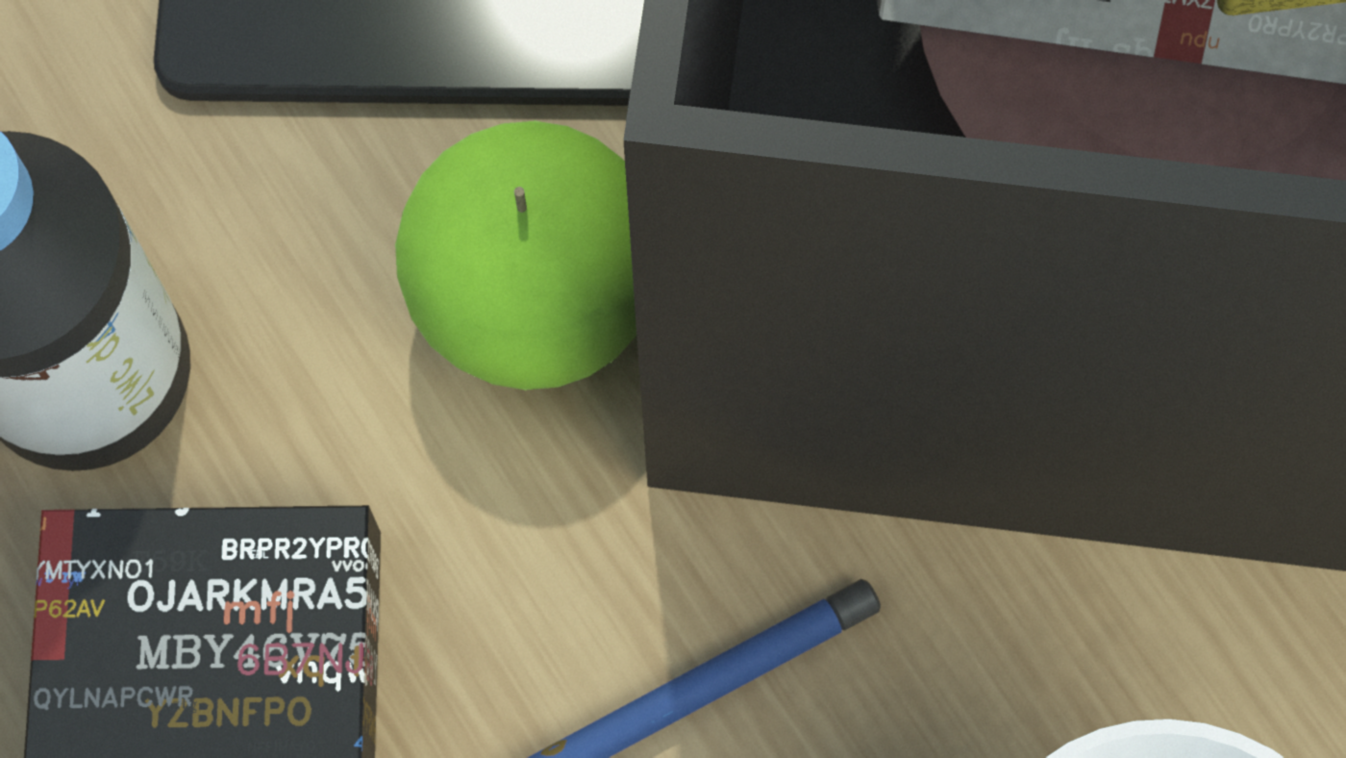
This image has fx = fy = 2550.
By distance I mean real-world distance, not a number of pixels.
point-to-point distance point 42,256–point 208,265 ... 11 centimeters
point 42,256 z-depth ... 58 centimeters
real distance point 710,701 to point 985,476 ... 9 centimeters
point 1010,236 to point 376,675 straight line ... 24 centimeters
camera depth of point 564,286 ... 63 centimeters
